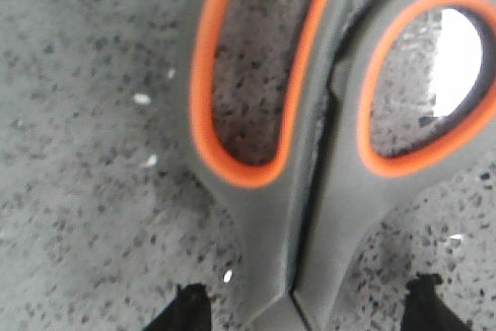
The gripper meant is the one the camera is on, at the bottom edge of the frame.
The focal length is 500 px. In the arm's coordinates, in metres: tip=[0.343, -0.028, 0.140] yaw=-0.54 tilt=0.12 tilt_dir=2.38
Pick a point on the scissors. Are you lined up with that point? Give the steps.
Scissors: pixel (316, 212)
Going straight down, the gripper lands at: (312, 285)
Gap right in the picture ≈ 0.000 m
Gap up in the picture ≈ 0.020 m
Picture right, in the arm's axes = (cos(yaw), sin(yaw)) = (cos(-0.54), sin(-0.54)) = (0.858, -0.514)
Picture up, in the arm's axes = (-sin(yaw), cos(yaw)) = (0.514, 0.858)
Move = gap right × picture right + gap up × picture up = 0.000 × (0.858, -0.514) + 0.020 × (0.514, 0.858) = (0.010, 0.017) m
Target = tip + move = (0.343, -0.028) + (0.010, 0.017) = (0.353, -0.011) m
Distance to move = √(0.010² + 0.017²) = 0.01972 m
Lined up (within 0.02 m)? 0.01972 < 0.02, so yes
